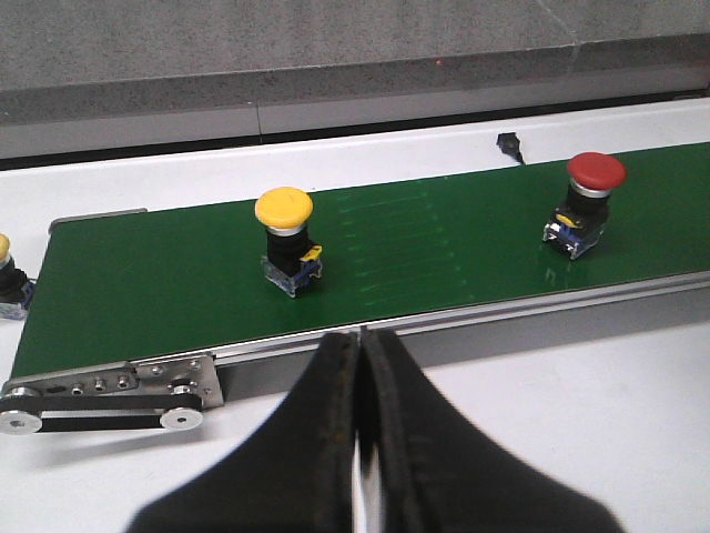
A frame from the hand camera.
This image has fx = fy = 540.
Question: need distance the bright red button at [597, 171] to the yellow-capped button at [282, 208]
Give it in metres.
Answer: ~0.220 m

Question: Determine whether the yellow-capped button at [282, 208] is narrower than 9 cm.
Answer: yes

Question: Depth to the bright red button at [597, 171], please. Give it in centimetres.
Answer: ~38.2 cm

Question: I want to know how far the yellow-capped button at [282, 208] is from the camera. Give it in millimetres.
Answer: ~354 mm

